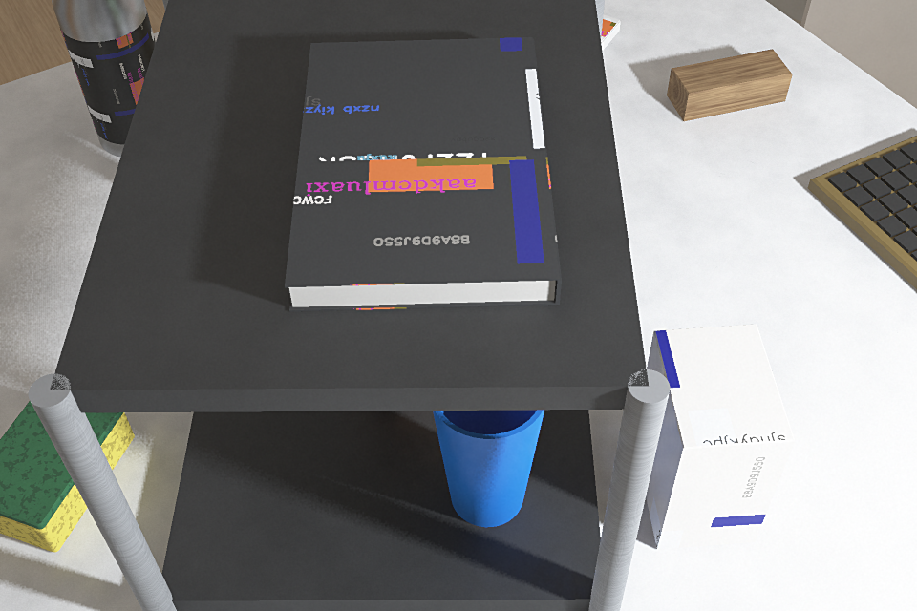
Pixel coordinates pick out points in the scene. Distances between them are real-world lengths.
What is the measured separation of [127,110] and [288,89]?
1.066 ft

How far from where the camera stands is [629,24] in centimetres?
104.9

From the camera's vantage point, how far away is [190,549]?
67.0 centimetres

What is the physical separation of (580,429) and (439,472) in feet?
0.324

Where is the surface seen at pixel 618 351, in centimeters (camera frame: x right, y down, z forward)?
(7.3, 2.1, 49.6)

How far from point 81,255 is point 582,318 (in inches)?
19.72

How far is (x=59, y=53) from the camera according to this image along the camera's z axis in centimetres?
256.4

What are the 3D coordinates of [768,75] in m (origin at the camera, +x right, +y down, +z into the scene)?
(0.269, -0.200, 0.944)

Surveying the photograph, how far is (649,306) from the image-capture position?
815 mm

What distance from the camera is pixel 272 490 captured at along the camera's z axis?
69.6cm

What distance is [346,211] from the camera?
20.94 inches

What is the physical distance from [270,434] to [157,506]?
3.39 inches

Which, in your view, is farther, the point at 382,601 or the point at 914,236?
the point at 914,236

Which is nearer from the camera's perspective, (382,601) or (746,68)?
(382,601)

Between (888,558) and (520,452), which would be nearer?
(520,452)

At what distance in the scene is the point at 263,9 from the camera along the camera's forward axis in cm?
67.6

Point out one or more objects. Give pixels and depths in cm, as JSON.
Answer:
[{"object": "sponge", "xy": [45, 480], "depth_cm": 68.1}, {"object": "block", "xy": [728, 85], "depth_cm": 93.6}]

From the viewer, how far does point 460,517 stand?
68.1cm
